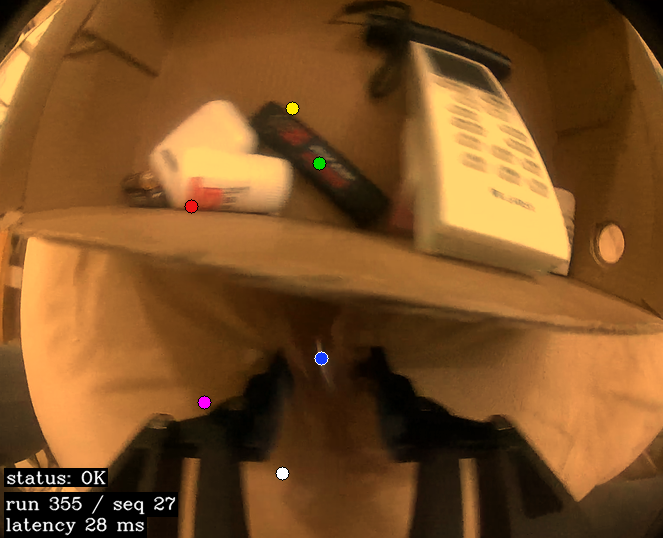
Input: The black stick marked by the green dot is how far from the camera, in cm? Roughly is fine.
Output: 11
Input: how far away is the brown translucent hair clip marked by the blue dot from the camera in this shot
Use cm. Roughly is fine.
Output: 10
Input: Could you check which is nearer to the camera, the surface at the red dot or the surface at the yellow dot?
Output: surface at the red dot
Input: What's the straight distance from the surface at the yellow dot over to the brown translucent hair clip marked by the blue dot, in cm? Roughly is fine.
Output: 12
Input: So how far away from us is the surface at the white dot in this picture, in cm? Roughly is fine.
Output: 9
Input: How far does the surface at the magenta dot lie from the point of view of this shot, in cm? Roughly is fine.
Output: 10
